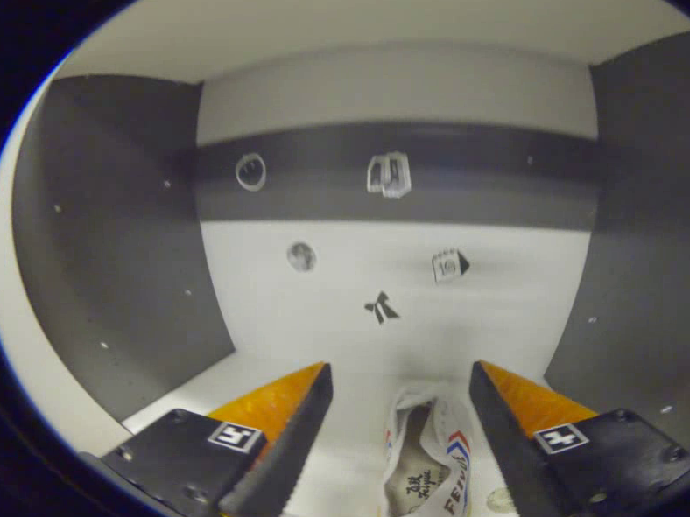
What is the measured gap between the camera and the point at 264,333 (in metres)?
0.391

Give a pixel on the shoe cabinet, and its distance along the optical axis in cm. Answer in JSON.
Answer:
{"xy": [397, 87], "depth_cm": 22.8}

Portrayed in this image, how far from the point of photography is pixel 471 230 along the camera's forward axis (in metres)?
0.260

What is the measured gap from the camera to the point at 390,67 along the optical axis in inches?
8.73

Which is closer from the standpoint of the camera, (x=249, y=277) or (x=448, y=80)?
(x=448, y=80)

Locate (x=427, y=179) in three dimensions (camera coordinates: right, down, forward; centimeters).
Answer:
(7.9, -8.9, 25.6)

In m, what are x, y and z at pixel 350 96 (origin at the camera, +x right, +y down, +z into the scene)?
(-0.003, -0.189, 0.245)

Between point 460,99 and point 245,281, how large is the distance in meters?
0.354

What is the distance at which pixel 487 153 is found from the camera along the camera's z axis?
0.228 metres

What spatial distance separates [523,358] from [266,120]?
0.468m

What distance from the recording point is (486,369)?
12.0 centimetres

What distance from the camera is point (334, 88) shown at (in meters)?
0.246

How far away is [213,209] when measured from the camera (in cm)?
33.6

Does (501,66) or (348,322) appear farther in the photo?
(348,322)

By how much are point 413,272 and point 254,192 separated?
0.213 meters

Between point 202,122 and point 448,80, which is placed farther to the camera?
point 202,122

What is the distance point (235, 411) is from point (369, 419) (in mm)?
239

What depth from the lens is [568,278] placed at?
0.793 ft
